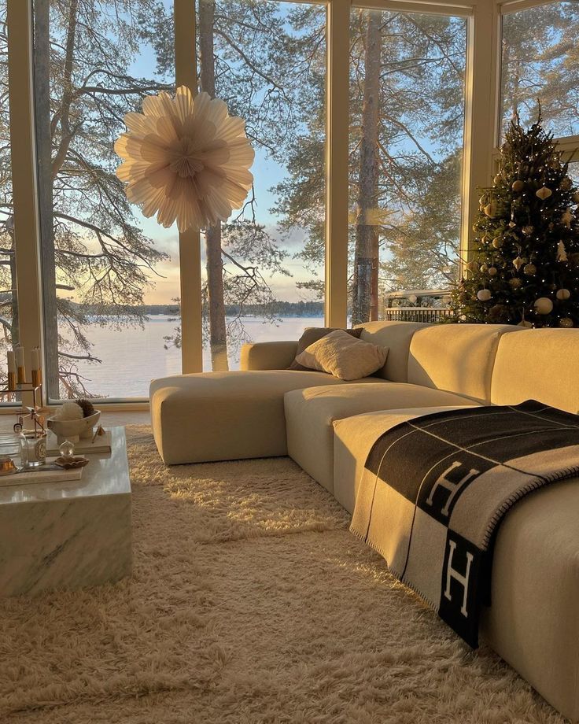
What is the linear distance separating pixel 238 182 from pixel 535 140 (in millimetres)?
2529

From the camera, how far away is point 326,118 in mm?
5133

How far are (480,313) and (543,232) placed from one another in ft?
2.43

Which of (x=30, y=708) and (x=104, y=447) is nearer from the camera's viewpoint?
(x=30, y=708)

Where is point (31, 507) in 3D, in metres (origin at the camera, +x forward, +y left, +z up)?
(1.61, 0.72, -0.40)

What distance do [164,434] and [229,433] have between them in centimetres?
33

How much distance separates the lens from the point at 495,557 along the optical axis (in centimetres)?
130

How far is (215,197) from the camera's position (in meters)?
3.16

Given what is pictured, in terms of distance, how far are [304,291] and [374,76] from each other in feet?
6.61

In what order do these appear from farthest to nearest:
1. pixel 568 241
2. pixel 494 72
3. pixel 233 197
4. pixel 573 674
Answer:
pixel 494 72 → pixel 568 241 → pixel 233 197 → pixel 573 674

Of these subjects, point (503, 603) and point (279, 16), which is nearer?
point (503, 603)

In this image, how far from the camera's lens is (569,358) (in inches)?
86.0

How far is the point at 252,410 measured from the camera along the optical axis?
300cm

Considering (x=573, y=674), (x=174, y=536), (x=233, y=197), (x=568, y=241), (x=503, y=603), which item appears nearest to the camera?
(x=573, y=674)

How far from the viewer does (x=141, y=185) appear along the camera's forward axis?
3061mm

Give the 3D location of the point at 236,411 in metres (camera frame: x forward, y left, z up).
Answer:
(2.98, 0.27, -0.26)

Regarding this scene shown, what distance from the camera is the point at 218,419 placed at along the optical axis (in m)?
2.96

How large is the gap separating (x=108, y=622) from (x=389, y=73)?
5.11m

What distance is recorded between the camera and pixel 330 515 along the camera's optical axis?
2.24 meters

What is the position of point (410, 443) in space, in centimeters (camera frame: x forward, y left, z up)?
(184, -38, -26)

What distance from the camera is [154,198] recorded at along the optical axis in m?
3.12

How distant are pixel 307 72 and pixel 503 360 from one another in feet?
12.0

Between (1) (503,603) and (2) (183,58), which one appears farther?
(2) (183,58)
